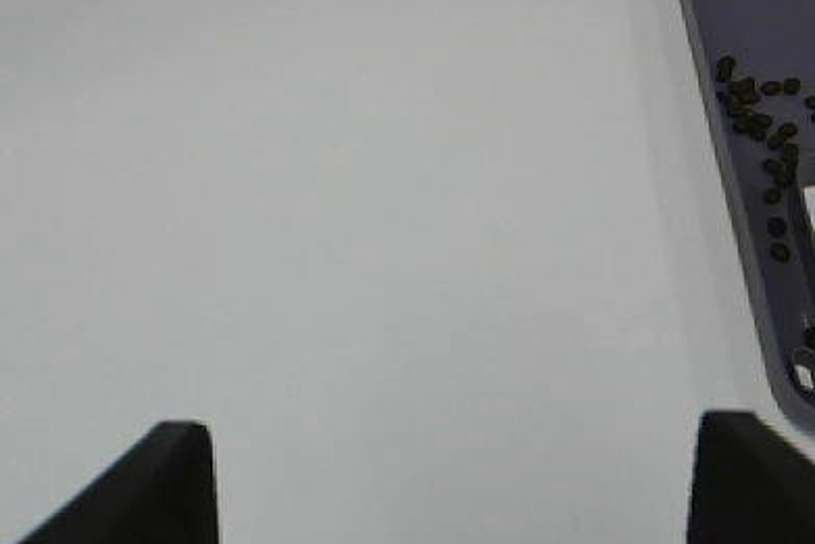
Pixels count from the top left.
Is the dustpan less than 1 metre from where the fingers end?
yes

